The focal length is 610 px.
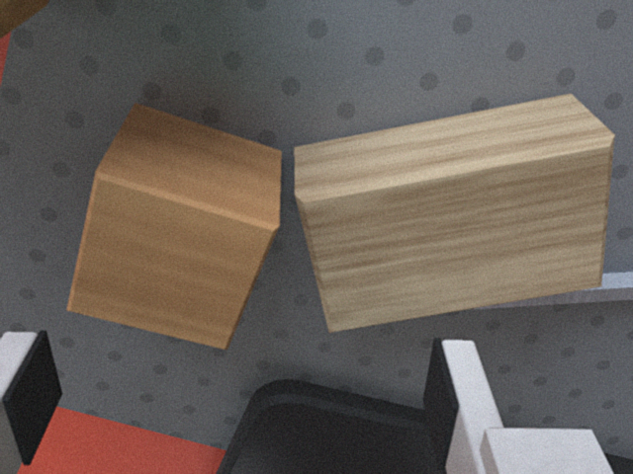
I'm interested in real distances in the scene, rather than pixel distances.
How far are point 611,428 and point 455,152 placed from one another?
0.119m

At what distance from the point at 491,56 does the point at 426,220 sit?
35mm

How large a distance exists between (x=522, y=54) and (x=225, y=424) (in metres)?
0.124

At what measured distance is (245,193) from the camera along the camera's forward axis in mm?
107

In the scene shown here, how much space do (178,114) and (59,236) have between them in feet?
0.136

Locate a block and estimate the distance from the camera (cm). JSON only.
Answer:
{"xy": [456, 211], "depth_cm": 11.0}

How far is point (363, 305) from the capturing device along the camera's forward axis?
4.80 inches

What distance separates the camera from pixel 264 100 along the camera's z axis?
12.1 cm

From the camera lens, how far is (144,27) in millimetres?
112

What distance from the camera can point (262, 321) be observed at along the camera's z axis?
15.3cm

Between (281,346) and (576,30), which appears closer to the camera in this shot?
(576,30)

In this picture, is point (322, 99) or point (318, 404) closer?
point (322, 99)

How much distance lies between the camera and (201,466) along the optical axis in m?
0.187

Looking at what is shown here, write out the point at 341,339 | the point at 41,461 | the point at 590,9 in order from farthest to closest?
1. the point at 41,461
2. the point at 341,339
3. the point at 590,9

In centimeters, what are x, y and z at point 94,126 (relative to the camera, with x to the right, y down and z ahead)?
(-4.5, -2.2, 12.2)

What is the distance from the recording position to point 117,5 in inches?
4.32

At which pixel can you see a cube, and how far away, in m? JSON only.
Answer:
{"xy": [177, 228], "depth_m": 0.101}

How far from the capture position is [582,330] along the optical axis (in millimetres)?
158

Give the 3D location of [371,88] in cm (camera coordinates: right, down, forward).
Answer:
(1.1, -2.9, 12.0)
